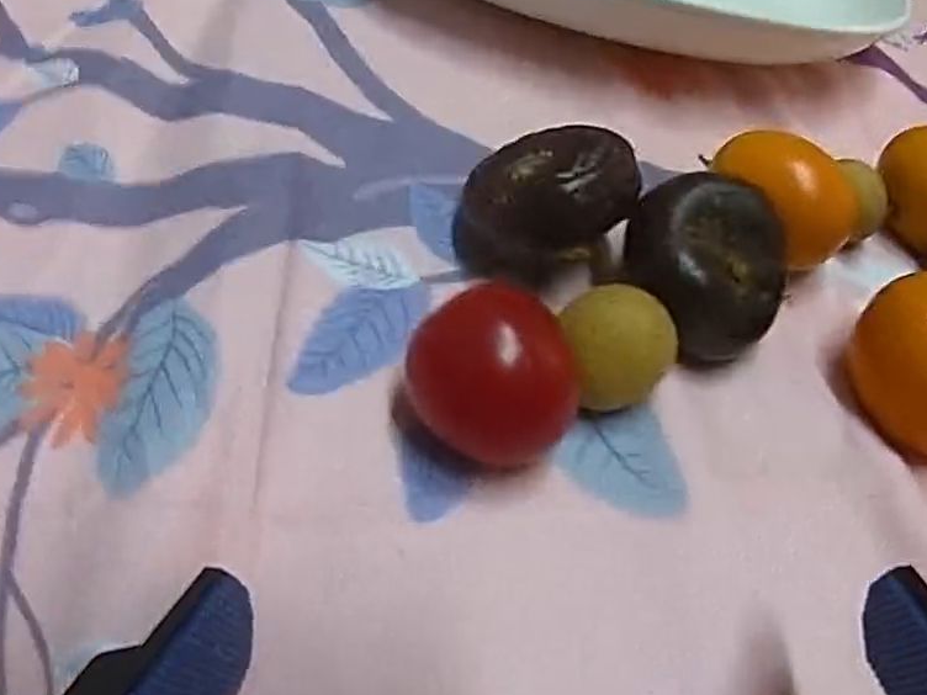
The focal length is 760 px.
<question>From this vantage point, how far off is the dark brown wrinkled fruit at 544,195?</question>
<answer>Approximately 15.5 centimeters.</answer>
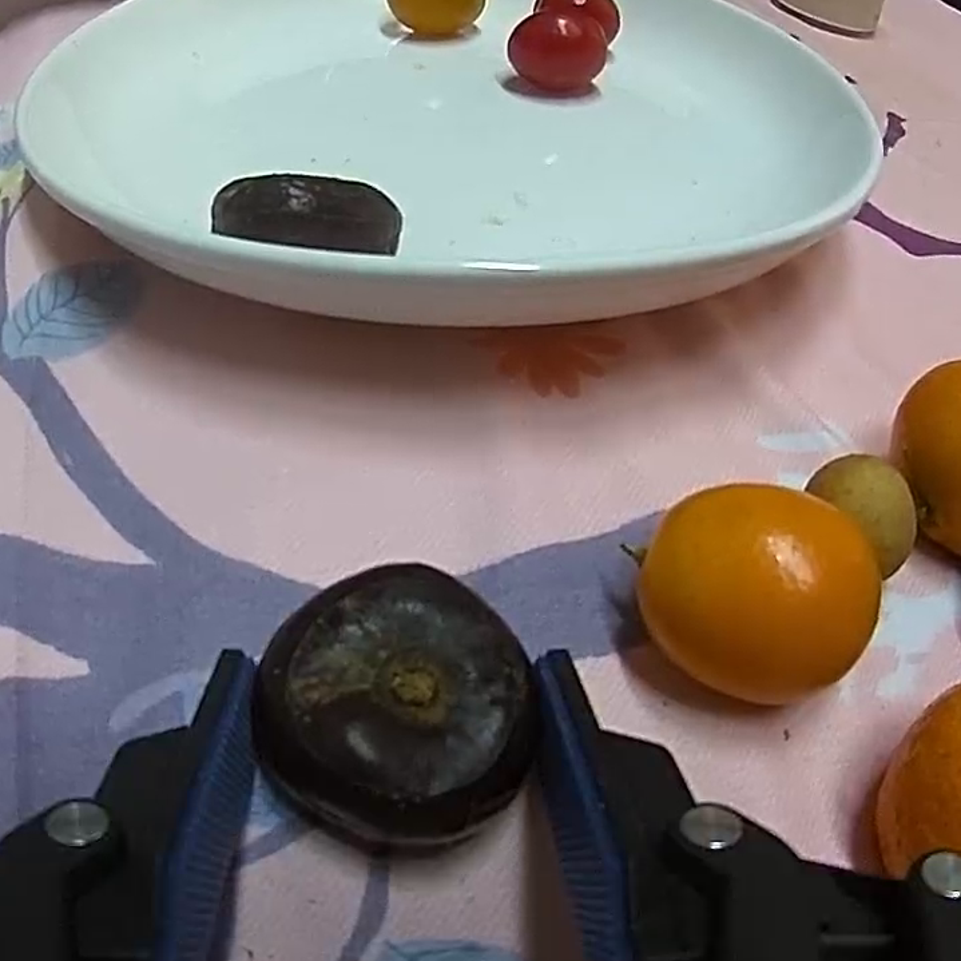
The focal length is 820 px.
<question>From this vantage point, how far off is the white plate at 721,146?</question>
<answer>Approximately 23.6 centimeters.</answer>
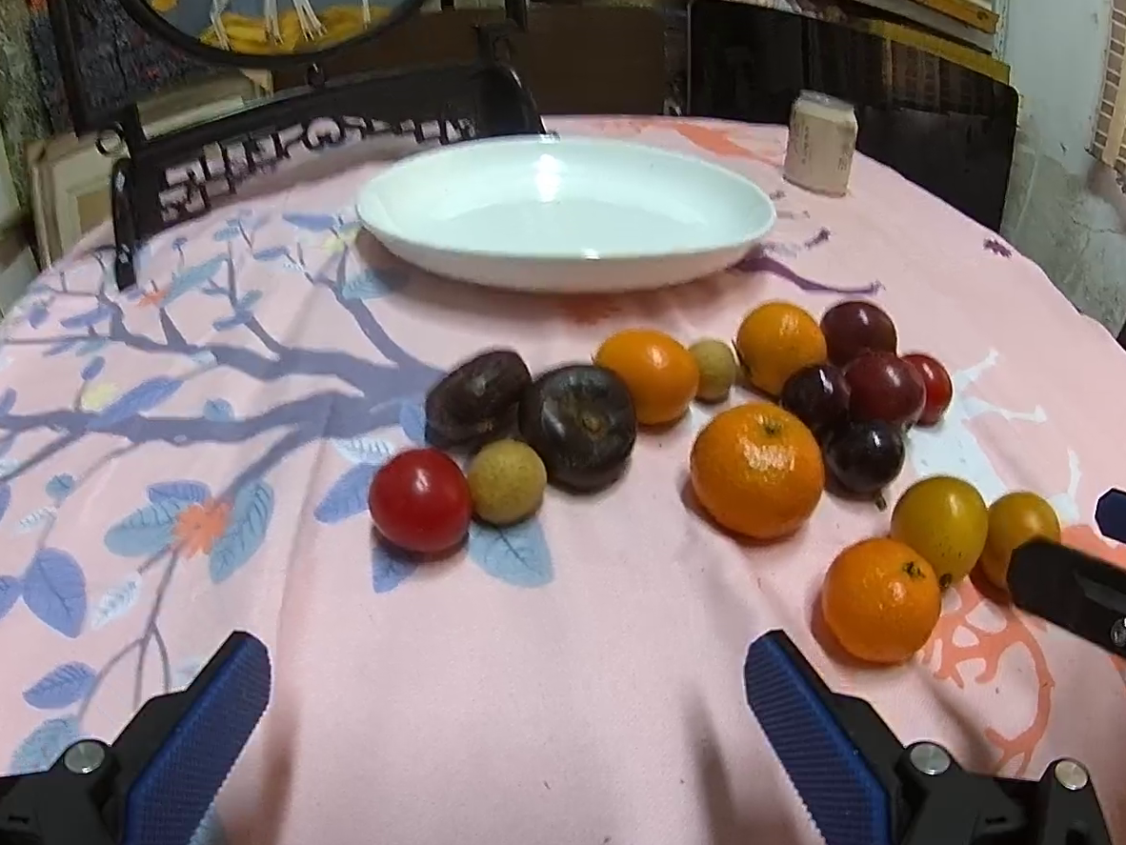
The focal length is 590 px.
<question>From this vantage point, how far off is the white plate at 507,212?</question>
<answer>Approximately 36.4 centimeters.</answer>
